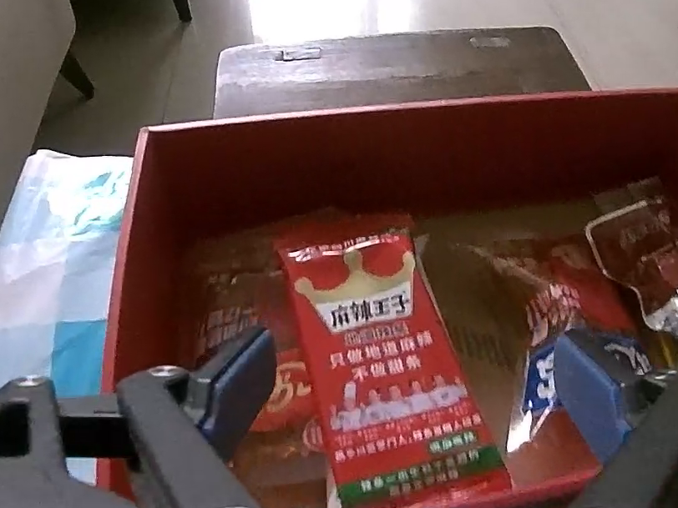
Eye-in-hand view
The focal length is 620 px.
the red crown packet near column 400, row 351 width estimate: 2.2 inches
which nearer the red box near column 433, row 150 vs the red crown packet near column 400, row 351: the red crown packet
